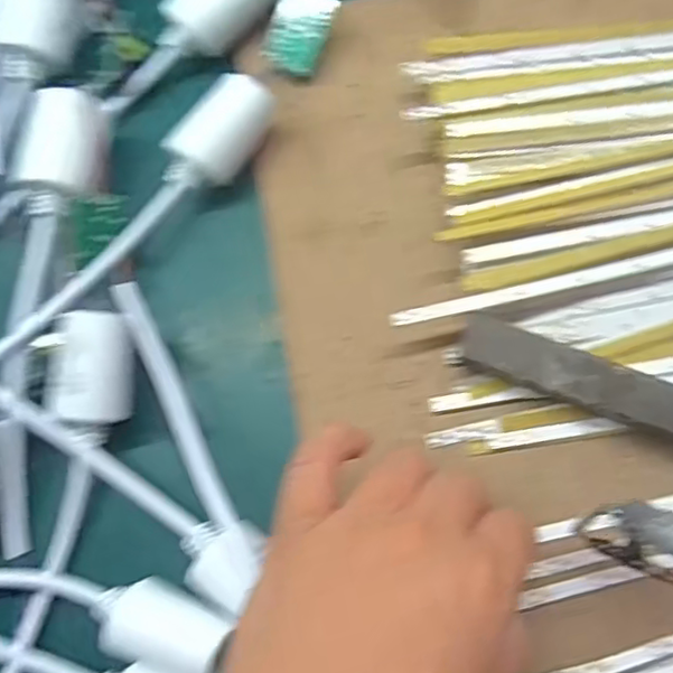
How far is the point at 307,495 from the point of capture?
22.7cm

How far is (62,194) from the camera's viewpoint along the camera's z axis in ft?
1.052

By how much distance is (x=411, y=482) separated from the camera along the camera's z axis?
0.781 ft

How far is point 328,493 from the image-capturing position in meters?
0.230

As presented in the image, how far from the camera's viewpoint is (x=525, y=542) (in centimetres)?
22.6

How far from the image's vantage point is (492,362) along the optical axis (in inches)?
10.72

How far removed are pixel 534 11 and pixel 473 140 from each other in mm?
91

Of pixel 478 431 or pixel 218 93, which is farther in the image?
pixel 218 93

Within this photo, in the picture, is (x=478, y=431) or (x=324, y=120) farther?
(x=324, y=120)

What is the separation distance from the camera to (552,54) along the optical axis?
31.2cm

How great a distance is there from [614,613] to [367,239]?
0.626 feet

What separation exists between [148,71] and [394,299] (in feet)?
0.505

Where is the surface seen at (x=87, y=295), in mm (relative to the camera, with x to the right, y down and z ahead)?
(-97, -16, 314)

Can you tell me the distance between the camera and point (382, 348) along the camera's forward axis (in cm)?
30.2

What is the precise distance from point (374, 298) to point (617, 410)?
114 millimetres

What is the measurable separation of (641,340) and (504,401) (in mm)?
65

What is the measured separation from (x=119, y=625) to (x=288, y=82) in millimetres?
240

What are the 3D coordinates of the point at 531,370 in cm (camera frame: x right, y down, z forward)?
(7.8, 1.3, 26.7)

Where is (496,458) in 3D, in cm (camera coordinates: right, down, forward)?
(6.6, 5.0, 27.5)

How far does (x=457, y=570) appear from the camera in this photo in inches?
7.73

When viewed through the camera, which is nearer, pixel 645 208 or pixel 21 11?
pixel 645 208
